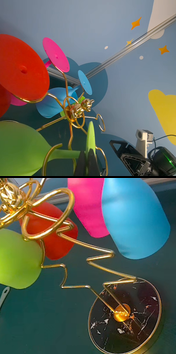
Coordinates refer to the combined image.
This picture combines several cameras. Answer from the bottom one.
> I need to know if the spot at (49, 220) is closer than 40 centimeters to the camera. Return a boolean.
true
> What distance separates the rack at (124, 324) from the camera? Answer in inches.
roughly 16.6 inches
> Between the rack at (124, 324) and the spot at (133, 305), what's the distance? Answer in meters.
roughly 0.039 meters
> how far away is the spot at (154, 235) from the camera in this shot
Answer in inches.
roughly 11.9 inches
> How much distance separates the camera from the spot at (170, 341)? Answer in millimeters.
roughly 376 millimeters
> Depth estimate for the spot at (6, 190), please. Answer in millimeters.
roughly 257 millimeters
